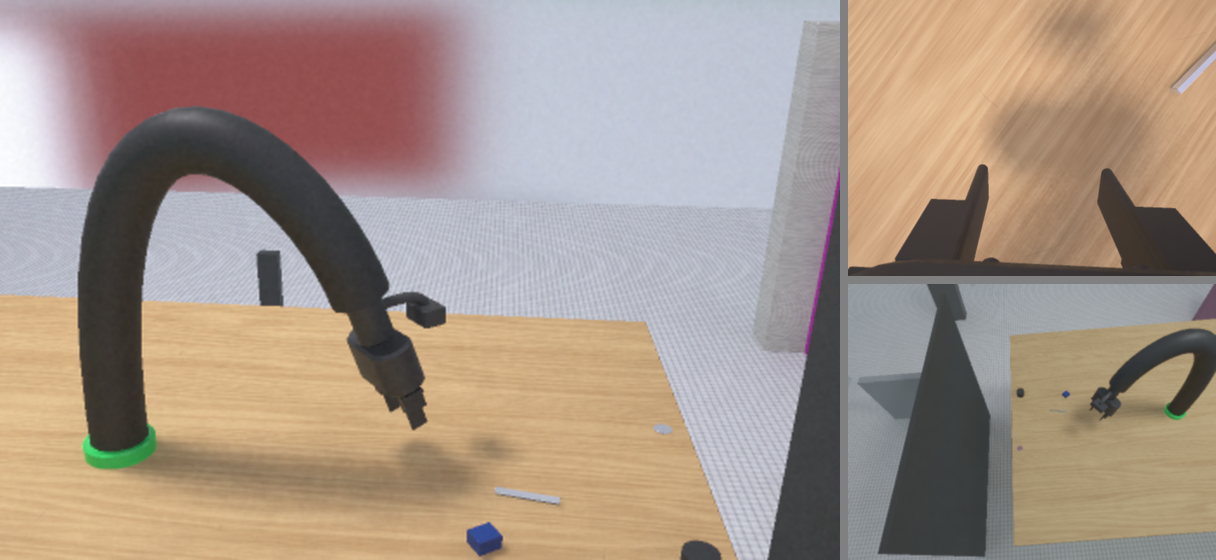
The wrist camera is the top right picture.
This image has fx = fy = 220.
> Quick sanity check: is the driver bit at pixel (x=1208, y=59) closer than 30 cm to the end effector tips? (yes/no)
yes
